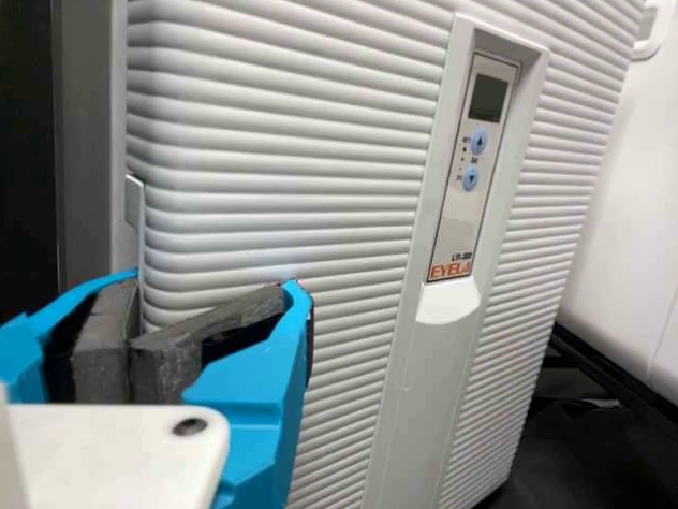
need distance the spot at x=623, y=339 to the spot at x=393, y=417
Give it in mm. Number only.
211
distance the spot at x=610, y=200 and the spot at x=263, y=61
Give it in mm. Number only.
323
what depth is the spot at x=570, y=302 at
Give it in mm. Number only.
416
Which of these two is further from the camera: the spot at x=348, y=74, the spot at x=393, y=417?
spot at x=393, y=417
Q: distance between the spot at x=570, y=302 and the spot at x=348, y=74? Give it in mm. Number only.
321
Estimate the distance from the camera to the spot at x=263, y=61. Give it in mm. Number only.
164
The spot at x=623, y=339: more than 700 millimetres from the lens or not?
no
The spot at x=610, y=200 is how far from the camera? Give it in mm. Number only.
380
